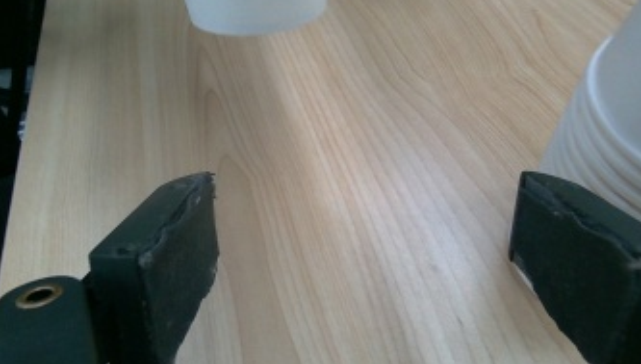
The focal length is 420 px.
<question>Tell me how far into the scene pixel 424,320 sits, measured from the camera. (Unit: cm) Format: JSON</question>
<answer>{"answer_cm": 17.7}</answer>
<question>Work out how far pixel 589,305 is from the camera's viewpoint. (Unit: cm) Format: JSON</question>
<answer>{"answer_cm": 7.3}</answer>
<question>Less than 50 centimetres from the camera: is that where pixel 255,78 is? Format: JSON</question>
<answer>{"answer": true}</answer>
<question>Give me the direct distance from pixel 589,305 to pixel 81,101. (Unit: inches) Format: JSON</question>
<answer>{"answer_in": 12.2}</answer>
